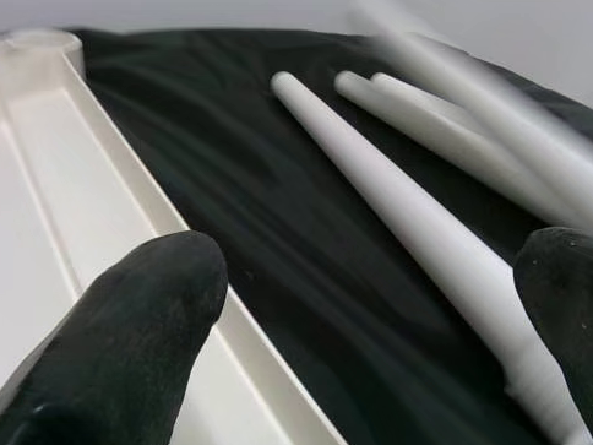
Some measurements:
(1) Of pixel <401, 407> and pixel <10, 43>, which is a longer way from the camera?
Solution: Pixel <10, 43>
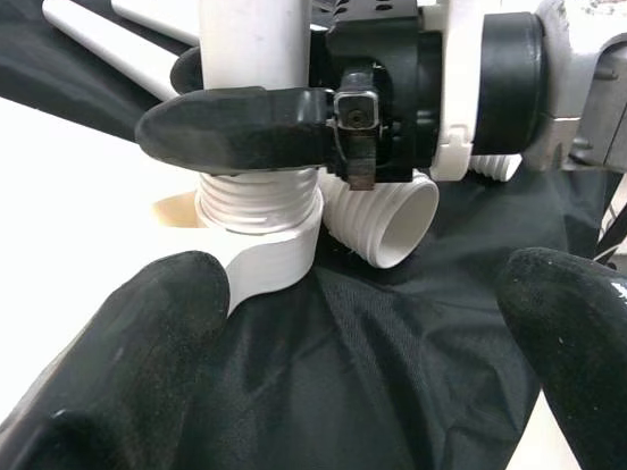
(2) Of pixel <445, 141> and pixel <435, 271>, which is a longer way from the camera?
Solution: Pixel <435, 271>
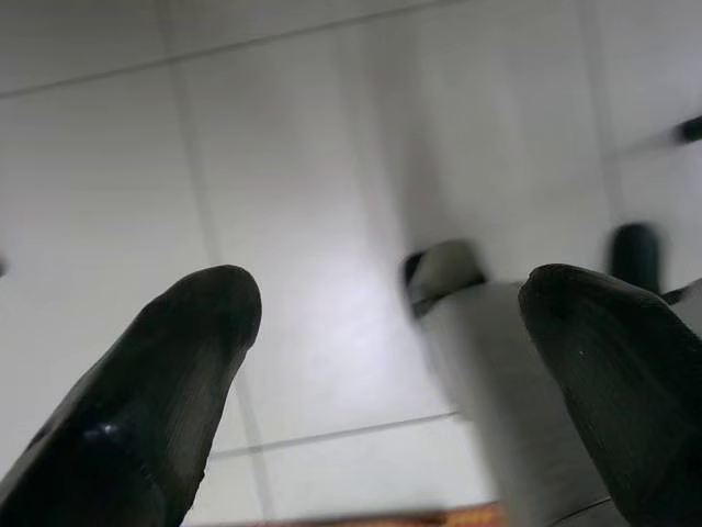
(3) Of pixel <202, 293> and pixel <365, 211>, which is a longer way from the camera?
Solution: Pixel <365, 211>
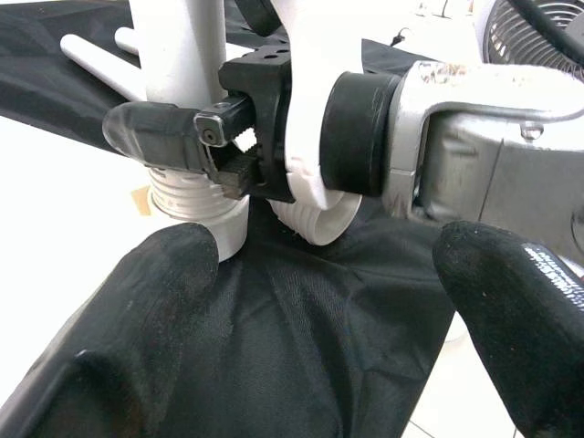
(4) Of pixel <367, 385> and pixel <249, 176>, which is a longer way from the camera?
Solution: Pixel <367, 385>
